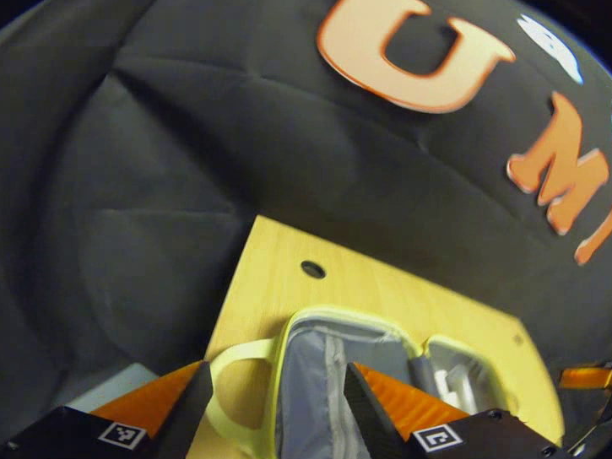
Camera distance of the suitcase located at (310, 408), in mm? Close to 244 mm.
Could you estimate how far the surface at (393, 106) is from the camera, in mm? Depth: 438 mm.
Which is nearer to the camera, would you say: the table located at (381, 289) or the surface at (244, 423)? It looks like the surface at (244, 423) is nearer.
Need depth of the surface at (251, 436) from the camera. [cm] Maybe 18.0 cm.
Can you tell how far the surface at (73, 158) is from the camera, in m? About 0.369 m from the camera.
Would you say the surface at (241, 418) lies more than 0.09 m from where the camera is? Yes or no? yes
